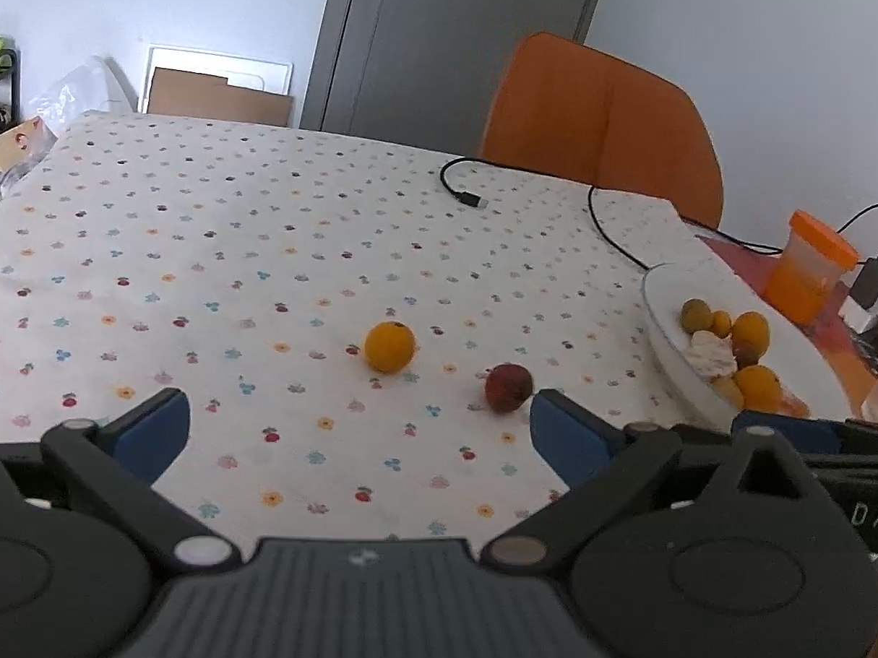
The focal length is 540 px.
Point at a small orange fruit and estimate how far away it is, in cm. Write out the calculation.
Position in the image: (389, 346)
Opposite edges: (363, 341), (414, 354)
Span in pixels = √((414 − 363)² + (354 − 341)²) = 53 px
Real span ≈ 2.6 cm
Depth = focal length × real span ÷ span in pixels = 540 × 2.6 ÷ 53 = 26.5 cm
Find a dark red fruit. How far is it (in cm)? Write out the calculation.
Position in the image: (509, 388)
Opposite edges: (487, 406), (525, 368)
Span in pixels = √((525 − 487)² + (406 − 368)²) = 54 px
Real span ≈ 2.7 cm
Depth = focal length × real span ÷ span in pixels = 540 × 2.7 ÷ 54 = 27.0 cm
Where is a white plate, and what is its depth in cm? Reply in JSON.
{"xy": [668, 287], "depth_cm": 36.6}
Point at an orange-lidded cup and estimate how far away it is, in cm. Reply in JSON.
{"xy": [812, 265], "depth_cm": 43.7}
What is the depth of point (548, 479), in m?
0.227
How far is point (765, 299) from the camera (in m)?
0.500
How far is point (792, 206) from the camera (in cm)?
86.5
